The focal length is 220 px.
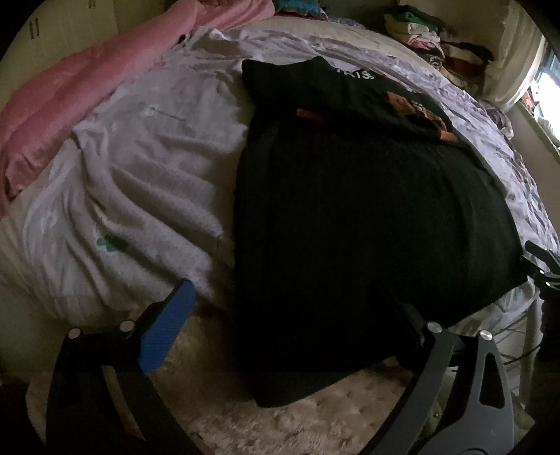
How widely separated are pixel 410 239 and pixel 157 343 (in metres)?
0.189

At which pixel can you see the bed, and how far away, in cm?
[146, 147], 20.2 cm

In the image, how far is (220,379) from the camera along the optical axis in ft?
0.350

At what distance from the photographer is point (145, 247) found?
0.423 feet

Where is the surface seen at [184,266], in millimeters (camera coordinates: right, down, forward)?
(-61, 28, 128)

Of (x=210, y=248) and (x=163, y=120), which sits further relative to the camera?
(x=163, y=120)

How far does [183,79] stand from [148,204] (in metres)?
0.288

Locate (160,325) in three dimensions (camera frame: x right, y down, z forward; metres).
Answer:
(-0.048, 0.041, 0.071)

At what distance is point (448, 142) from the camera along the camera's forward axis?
256 millimetres

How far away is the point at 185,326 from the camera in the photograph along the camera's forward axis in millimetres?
120

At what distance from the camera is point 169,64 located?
374 millimetres

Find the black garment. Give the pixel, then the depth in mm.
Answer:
[367,217], 163 mm

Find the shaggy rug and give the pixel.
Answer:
(280, 420)

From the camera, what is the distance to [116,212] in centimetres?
14.3

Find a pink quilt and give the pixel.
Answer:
(70, 91)

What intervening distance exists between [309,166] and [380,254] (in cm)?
9.1

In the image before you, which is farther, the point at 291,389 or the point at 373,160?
the point at 373,160

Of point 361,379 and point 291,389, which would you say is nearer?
point 291,389

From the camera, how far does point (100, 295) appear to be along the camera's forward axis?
0.124 m

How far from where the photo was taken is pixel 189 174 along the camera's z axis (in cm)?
16.2

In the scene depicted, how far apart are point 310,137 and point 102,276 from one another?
23.1 centimetres
